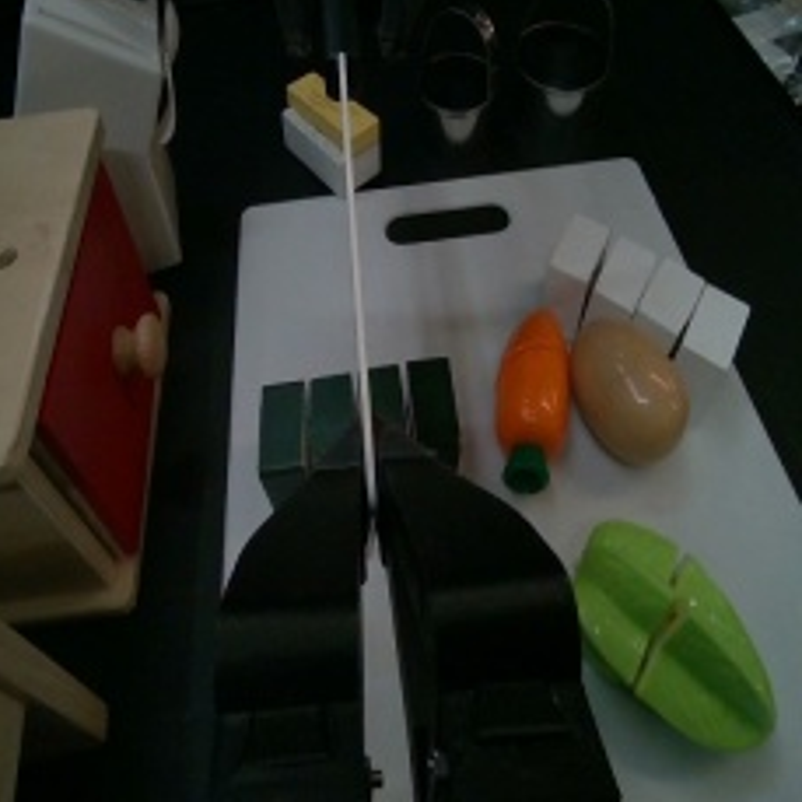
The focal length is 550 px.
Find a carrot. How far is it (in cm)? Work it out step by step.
Position in the image: (534, 379)
Edges: (499, 401), (569, 401)
Size in pixels = 569 - 499 = 70 px
Real size ≈ 3.0 cm
Distance = focal length × real size / size in pixels = 550 × 3.0 / 70 = 23.6 cm
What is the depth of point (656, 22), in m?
0.432
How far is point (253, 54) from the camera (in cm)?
44.7
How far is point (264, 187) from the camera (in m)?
0.370
